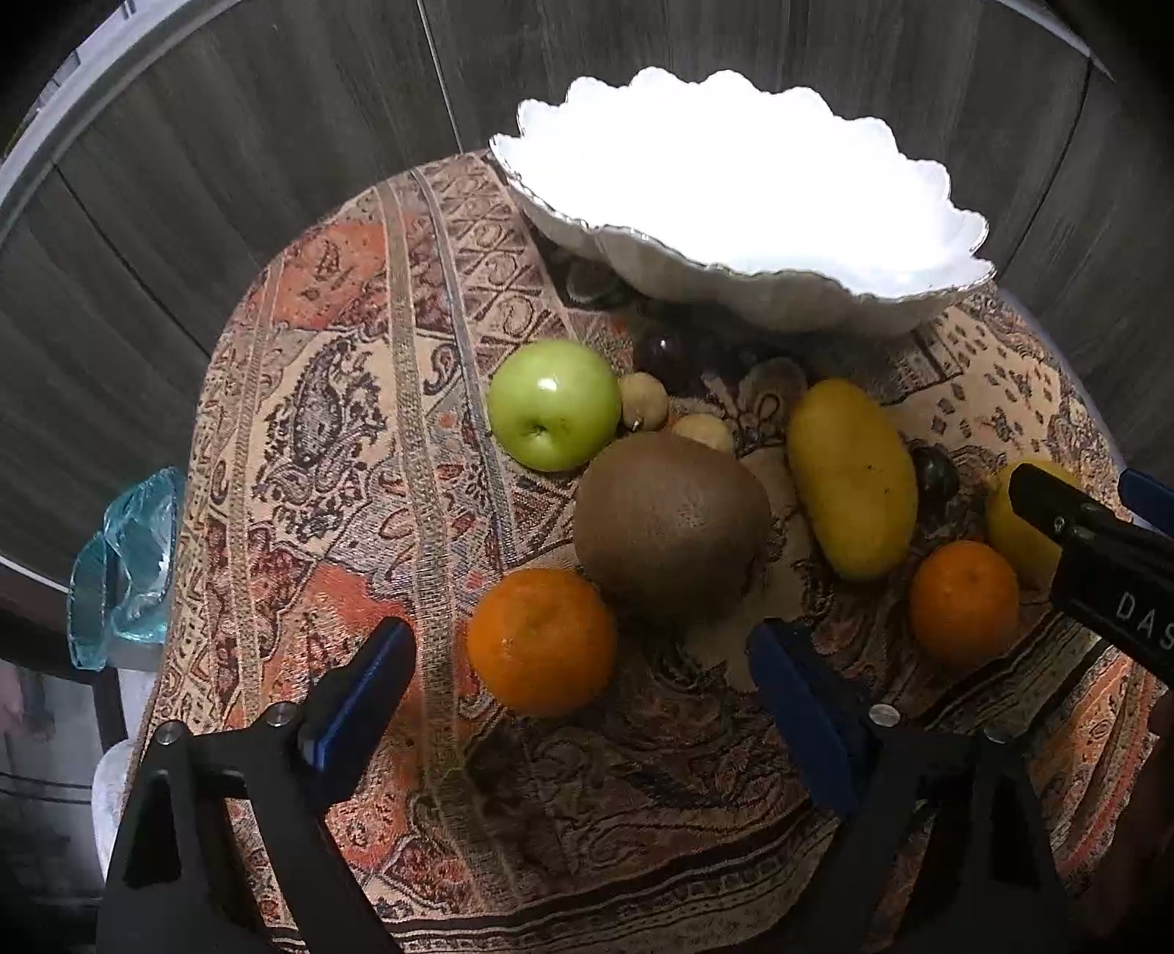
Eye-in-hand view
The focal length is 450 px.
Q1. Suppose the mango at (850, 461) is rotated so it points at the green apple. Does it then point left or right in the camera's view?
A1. left

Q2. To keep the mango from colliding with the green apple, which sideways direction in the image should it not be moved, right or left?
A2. left

